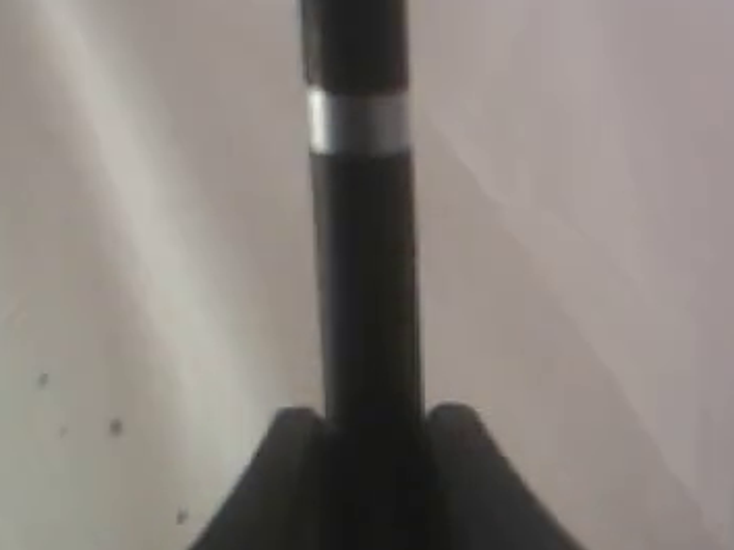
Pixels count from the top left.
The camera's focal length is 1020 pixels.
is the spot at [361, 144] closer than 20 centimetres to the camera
Yes.
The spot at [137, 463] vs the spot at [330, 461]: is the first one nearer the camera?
No.
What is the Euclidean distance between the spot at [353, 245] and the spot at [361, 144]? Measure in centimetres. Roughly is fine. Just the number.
1
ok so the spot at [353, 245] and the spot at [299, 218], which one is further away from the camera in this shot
spot at [299, 218]
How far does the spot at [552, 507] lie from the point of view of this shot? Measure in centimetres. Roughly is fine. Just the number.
68
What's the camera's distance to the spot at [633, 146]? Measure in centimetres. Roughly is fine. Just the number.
62
